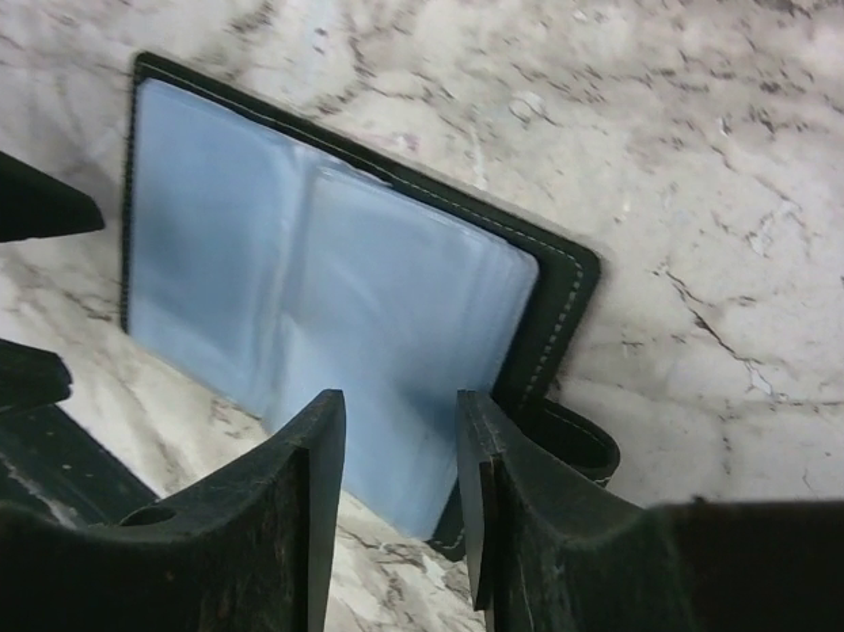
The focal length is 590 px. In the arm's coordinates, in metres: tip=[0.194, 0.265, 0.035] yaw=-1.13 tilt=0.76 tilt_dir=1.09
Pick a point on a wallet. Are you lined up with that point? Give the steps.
Wallet: pixel (326, 274)
Spot straight below the gripper: (427, 384)
Gap right in the image ≈ -0.032 m
Gap up in the image ≈ 0.027 m
Image right, in the arm's axes = (cos(yaw), sin(yaw)) = (cos(-1.13), sin(-1.13)) = (0.427, -0.904)
Image up, in the arm's axes = (-sin(yaw), cos(yaw)) = (0.904, 0.427)
Move = gap right × image right + gap up × image up = -0.032 × (0.427, -0.904) + 0.027 × (0.904, 0.427) = (0.011, 0.040) m
New position = tip + move = (0.194, 0.265) + (0.011, 0.040) = (0.205, 0.305) m
Length of the move = √(0.011² + 0.040²) = 0.041 m
Lined up (within 0.02 m)? 0.041 ≥ 0.02, so no
